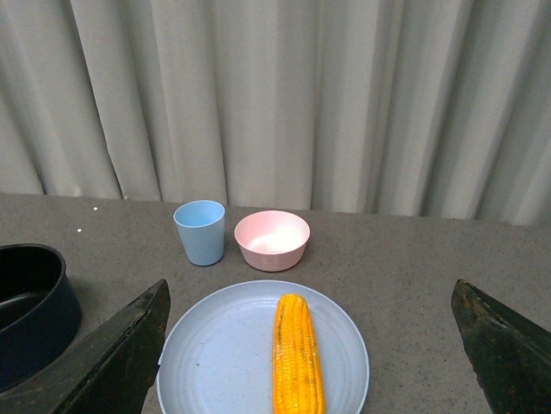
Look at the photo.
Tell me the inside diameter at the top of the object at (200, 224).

73 mm

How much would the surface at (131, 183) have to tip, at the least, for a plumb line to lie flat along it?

11 deg

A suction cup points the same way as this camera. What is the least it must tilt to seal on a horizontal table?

61 deg

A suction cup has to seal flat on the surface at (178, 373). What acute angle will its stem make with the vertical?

39 deg

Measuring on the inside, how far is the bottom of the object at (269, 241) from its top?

43 mm

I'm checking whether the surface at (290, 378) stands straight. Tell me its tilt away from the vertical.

77 deg

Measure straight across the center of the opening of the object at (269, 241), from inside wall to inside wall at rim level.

116 mm

